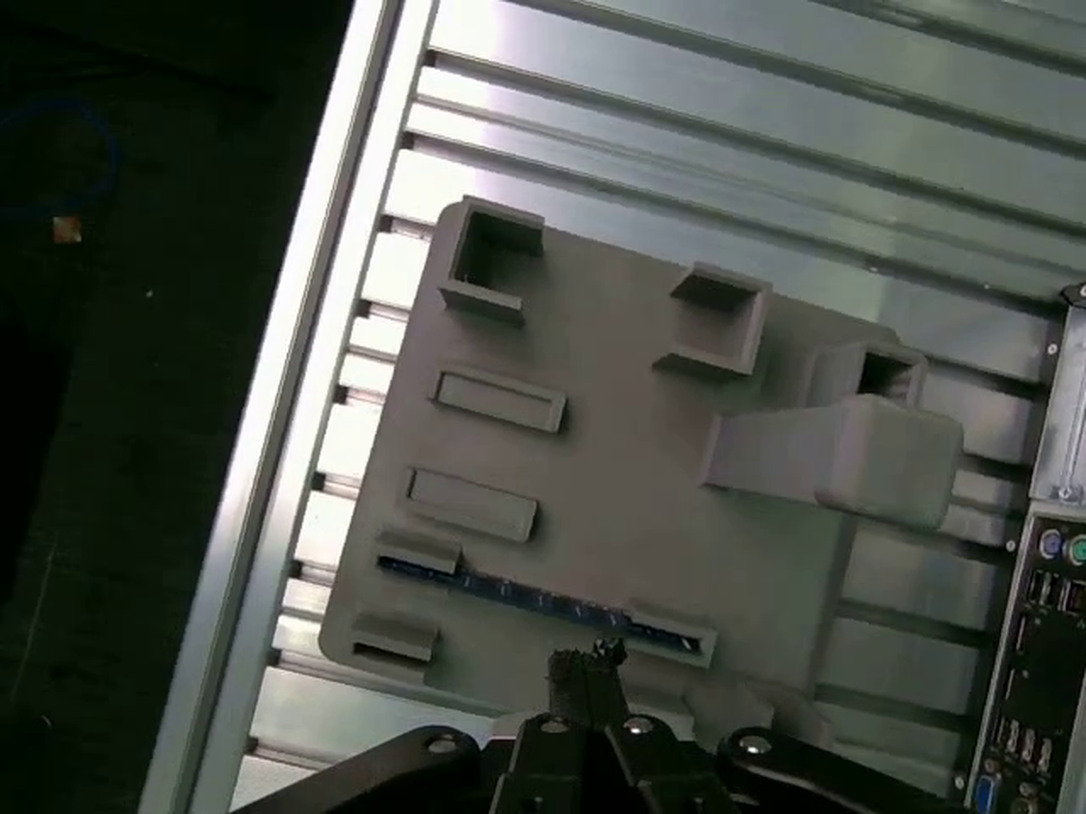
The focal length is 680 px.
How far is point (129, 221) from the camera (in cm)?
107.1
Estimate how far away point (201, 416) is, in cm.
106.0
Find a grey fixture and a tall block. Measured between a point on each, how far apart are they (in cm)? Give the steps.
Grey fixture: at (628, 424), depth ≈ 29.5 cm
Tall block: at (849, 450), depth ≈ 16.1 cm
Gap in the image plane ≈ 3.6 cm
Depth gap = 29.5 − 16.1 = 13.4 cm
Straight-line distance = √(gap in the image plane² + depth gap²) = √(3.6² + 13.4²) = 13.9 cm
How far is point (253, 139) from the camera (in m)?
1.082
